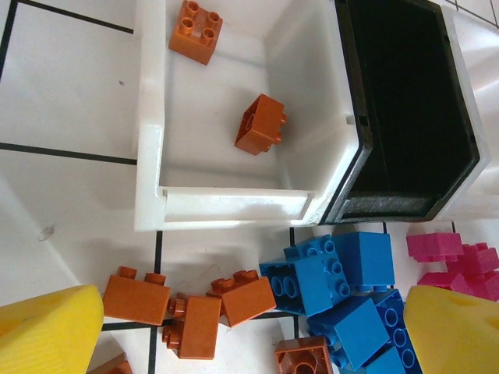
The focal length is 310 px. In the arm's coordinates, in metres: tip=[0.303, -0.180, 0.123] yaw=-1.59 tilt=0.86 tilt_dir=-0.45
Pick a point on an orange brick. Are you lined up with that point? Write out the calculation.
Orange brick: at (304, 354)
Going straight down, the gripper lands at: (179, 292)
Error right in the picture ~ 0.082 m
Error up in the picture ~ -0.038 m
Picture right, in the arm's axes = (cos(yaw), sin(yaw)) = (cos(-1.59), sin(-1.59)) = (-0.019, -1.000)
Picture up, in the arm's axes = (-sin(yaw), cos(yaw)) = (1.000, -0.019)
Move = error right * picture right + error up * picture up = 0.082 * (-0.019, -1.000) + (-0.038) * (1.000, -0.019) = (-0.040, -0.081) m
Target = tip + move = (0.303, -0.180) + (-0.040, -0.081) = (0.263, -0.261) m
Length of the move = sqrt((-0.040)**2 + (-0.081)**2) = 0.090 m
Lined up (within 0.02 m)? 0.090 >= 0.02, so no
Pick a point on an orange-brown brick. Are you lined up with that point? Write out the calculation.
Orange-brown brick: at (246, 296)
Going straight down, the gripper lands at: (179, 292)
Error right in the picture ~ 0.037 m
Error up in the picture ~ -0.002 m
Picture right, in the arm's axes = (cos(yaw), sin(yaw)) = (cos(-1.59), sin(-1.59)) = (-0.019, -1.000)
Picture up, in the arm's axes = (-sin(yaw), cos(yaw)) = (1.000, -0.019)
Move = error right * picture right + error up * picture up = 0.037 * (-0.019, -1.000) + (-0.002) * (1.000, -0.019) = (-0.003, -0.037) m
Target = tip + move = (0.303, -0.180) + (-0.003, -0.037) = (0.300, -0.217) m
Length of the move = sqrt((-0.003)**2 + (-0.037)**2) = 0.037 m
Lined up (within 0.02 m)? 0.037 >= 0.02, so no
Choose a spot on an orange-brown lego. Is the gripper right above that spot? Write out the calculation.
Orange-brown lego: at (196, 30)
Going straight down, the gripper lands at: (179, 292)
Error right in the picture ~ 0.000 m
Error up in the picture ~ 0.180 m
Picture right, in the arm's axes = (cos(yaw), sin(yaw)) = (cos(-1.59), sin(-1.59)) = (-0.019, -1.000)
Picture up, in the arm's axes = (-sin(yaw), cos(yaw)) = (1.000, -0.019)
Move = error right * picture right + error up * picture up = 0.000 * (-0.019, -1.000) + 0.180 * (1.000, -0.019) = (0.180, -0.003) m
Target = tip + move = (0.303, -0.180) + (0.180, -0.003) = (0.483, -0.183) m
Length of the move = sqrt(0.180**2 + (-0.003)**2) = 0.180 m
Lined up (within 0.02 m)? 0.180 >= 0.02, so no
